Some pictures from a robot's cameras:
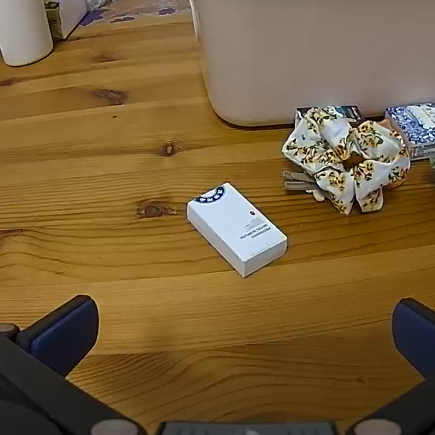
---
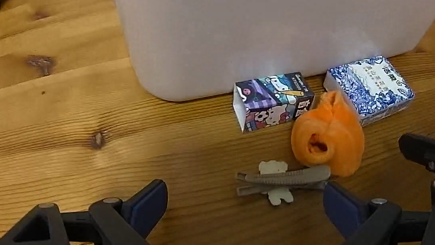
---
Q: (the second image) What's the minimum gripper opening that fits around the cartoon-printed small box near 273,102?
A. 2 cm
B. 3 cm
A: B.
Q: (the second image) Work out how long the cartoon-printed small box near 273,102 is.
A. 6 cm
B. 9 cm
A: A.
